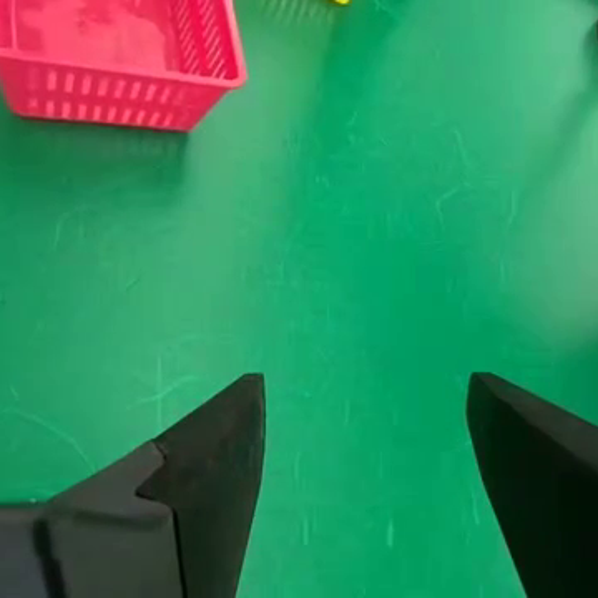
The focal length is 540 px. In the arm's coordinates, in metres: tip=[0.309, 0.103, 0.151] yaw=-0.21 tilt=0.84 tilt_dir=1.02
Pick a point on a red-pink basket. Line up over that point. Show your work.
Red-pink basket: at (88, 67)
Going straight down, the gripper lands at: (217, 474)
Offset right in the picture ~ -0.080 m
Offset up in the picture ~ 0.153 m
Picture right, in the arm's axes = (cos(yaw), sin(yaw)) = (cos(-0.21), sin(-0.21)) = (0.978, -0.208)
Picture up, in the arm's axes = (-sin(yaw), cos(yaw)) = (0.208, 0.978)
Move = offset right * picture right + offset up * picture up = -0.080 * (0.978, -0.208) + 0.153 * (0.208, 0.978) = (-0.046, 0.166) m
Target = tip + move = (0.309, 0.103) + (-0.046, 0.166) = (0.263, 0.269) m
Distance to move = sqrt((-0.046)**2 + 0.166**2) = 0.172 m
Lined up before the move (within 0.02 m)? 0.172 >= 0.02, so no
